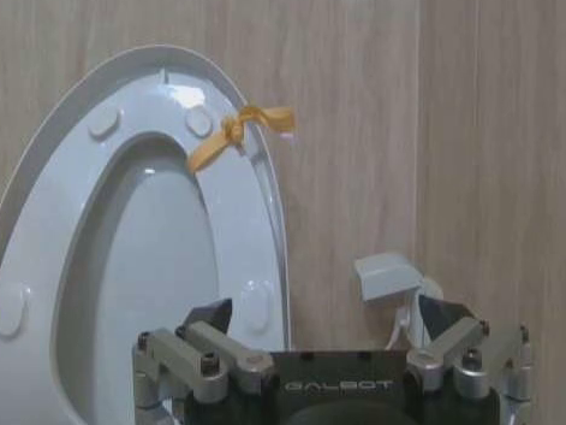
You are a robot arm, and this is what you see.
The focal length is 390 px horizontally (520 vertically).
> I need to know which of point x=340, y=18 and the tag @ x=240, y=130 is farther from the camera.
Point x=340, y=18.
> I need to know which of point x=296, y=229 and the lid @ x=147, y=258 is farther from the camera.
Point x=296, y=229.
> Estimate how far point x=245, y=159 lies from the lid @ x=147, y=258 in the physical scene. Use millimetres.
Around 178 millimetres.
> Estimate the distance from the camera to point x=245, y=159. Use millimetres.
Around 523 millimetres.
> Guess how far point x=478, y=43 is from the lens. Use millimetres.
Around 565 millimetres.
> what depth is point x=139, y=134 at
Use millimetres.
Around 547 millimetres.
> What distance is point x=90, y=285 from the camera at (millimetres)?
Around 544 millimetres.
